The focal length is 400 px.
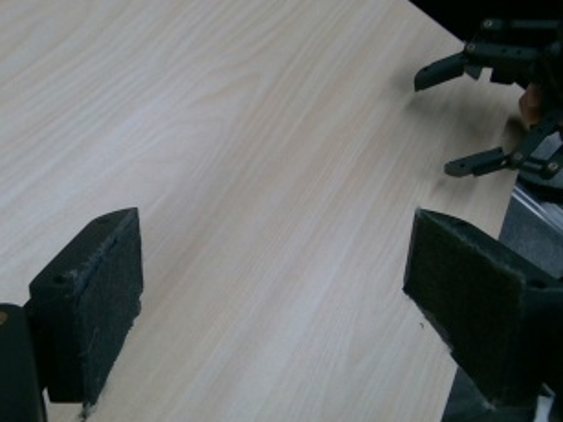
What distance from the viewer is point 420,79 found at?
345 millimetres

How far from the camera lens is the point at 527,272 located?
0.237 ft

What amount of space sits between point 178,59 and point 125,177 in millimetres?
108

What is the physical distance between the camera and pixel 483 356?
78 millimetres

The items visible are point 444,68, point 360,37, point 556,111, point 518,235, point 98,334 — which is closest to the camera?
point 98,334

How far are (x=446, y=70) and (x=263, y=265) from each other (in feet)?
0.748

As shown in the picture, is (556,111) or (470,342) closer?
(470,342)

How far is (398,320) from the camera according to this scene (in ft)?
0.919

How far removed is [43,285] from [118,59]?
25.5 centimetres

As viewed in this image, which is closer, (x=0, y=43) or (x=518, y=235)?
(x=0, y=43)

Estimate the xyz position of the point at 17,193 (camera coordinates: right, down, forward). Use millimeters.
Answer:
(-152, -10, 213)

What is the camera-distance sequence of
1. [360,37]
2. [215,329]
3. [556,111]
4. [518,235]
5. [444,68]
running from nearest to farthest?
[215,329], [556,111], [444,68], [360,37], [518,235]

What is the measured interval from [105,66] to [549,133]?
32.3 cm

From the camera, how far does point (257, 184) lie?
277 millimetres

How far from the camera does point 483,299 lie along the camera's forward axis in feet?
0.256

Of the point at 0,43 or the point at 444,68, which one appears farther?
the point at 444,68

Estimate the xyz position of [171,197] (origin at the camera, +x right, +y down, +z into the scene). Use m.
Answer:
(-0.071, -0.009, 0.248)

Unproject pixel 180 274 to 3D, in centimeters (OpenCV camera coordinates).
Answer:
(-6.0, 3.8, 23.2)

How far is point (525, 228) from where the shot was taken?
4.780 feet

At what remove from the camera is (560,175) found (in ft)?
5.152

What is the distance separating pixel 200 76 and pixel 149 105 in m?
0.050

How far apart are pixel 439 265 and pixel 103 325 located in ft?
0.233

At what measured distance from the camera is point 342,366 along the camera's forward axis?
9.90 inches
